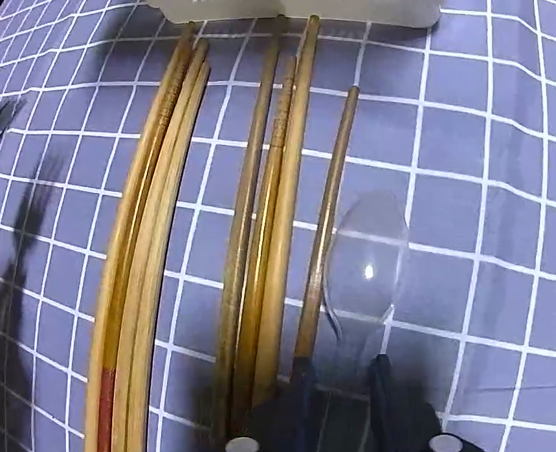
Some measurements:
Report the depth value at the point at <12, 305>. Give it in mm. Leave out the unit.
177
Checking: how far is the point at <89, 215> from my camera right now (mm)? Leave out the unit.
172
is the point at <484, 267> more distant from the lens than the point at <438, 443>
Yes
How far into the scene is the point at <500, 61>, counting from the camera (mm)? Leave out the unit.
139
